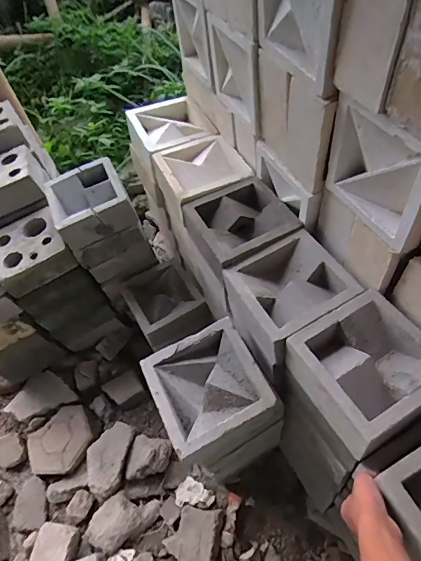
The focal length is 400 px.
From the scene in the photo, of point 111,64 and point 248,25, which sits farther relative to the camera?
point 111,64

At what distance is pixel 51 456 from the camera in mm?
1282

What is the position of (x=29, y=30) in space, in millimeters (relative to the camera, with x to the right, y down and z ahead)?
(-883, -1228, 1941)

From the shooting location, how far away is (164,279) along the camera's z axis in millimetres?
1238

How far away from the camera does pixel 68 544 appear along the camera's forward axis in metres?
1.174

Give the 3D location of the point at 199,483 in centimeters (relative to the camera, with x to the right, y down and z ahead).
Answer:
(-2.9, 60.4, 122.5)

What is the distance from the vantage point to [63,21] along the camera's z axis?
1.949 m

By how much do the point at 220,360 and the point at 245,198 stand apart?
0.370 metres

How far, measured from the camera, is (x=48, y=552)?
1.180m

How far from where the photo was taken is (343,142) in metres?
0.608

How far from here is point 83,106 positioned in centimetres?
182.8

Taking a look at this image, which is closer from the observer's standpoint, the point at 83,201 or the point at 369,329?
the point at 369,329

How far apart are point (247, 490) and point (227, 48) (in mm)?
1172

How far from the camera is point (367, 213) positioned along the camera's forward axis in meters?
0.658

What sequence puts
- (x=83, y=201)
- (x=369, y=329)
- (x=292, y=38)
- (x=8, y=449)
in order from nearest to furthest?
(x=292, y=38) < (x=369, y=329) < (x=83, y=201) < (x=8, y=449)

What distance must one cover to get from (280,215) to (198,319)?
1.507ft

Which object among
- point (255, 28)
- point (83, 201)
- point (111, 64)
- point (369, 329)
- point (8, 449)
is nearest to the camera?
point (255, 28)

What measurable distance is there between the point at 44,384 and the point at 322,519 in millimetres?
967

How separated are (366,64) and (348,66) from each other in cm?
3.9

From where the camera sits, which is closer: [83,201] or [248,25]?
[248,25]

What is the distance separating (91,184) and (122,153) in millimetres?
744

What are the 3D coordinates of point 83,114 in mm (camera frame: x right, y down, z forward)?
(-590, -778, 1856)

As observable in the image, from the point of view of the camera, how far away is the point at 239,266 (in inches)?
31.75
